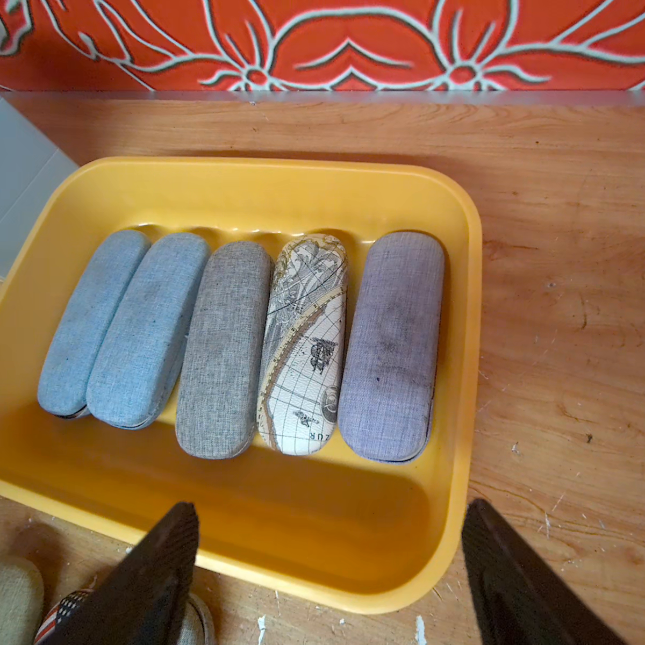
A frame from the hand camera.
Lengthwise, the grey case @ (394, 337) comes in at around 15.8 centimetres.
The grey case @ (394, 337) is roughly 6.0 centimetres across.
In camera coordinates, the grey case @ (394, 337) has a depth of 24.8 centimetres.
